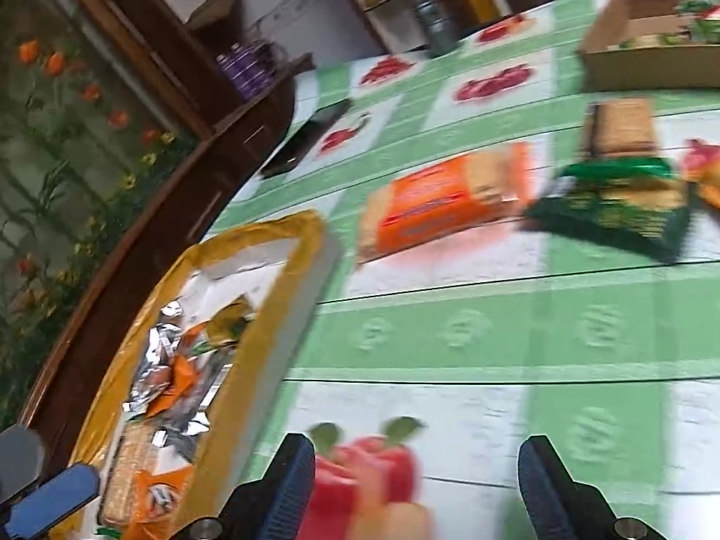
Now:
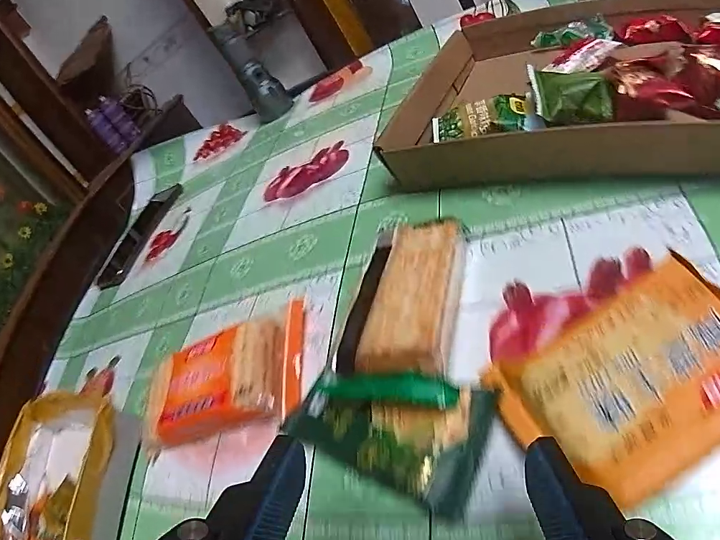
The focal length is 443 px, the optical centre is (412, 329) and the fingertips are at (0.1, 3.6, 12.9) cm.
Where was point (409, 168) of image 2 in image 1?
[605, 68]
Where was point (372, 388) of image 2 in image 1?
[618, 166]
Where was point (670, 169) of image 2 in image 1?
out of view
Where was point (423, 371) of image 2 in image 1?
[654, 159]
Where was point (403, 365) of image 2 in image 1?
[637, 153]
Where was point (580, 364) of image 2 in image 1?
out of view
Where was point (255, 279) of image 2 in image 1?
[463, 143]
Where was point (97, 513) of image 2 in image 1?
[288, 314]
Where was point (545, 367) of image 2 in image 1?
out of view
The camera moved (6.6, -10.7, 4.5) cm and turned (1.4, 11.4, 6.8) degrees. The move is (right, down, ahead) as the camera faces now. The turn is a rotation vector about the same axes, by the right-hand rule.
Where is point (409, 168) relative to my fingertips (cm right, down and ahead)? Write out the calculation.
Same point in image 1: (605, 68)
Lens distortion: too large to triangulate
Depth by eye: about 25.1 cm
Right of the camera: about -0.2 cm
Down from the camera: about -9.6 cm
From the fingertips = (right, down, depth) - fingertips = (-0.2, -9.6, 25.1) - (0.1, 3.6, 12.9) = (-0.3, -13.2, 12.2) cm
Would the fingertips close on that exact spot? no
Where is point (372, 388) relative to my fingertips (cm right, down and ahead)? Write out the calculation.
Same point in image 1: (618, 166)
Lens distortion: too large to triangulate
Depth by eye: about 16.4 cm
Right of the camera = (x - centre x) * depth / focal length = (372 - 412) * 16.4 / 443 = -1.5 cm
Down from the camera = (y - centre y) * depth / focal length = (388 - 329) * 16.4 / 443 = 2.2 cm
From the fingertips = (right, down, depth) - fingertips = (-1.5, 2.2, 16.4) - (0.1, 3.6, 12.9) = (-1.6, -1.4, 3.5) cm
Would the fingertips close on that exact spot? no
